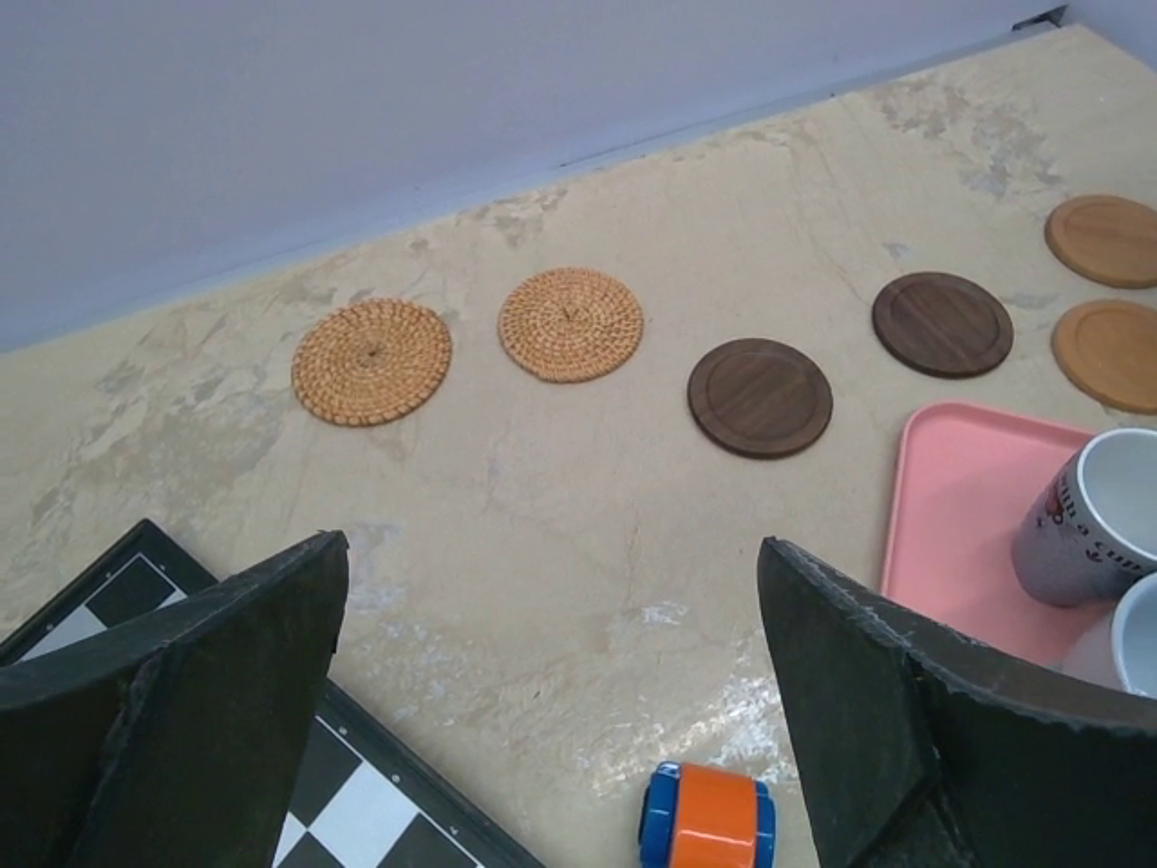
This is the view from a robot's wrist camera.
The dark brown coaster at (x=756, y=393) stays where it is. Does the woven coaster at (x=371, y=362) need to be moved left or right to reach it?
right
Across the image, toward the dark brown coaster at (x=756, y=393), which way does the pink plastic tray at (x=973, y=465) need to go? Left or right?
left
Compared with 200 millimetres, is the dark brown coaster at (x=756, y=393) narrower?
yes
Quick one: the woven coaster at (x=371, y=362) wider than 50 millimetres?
yes
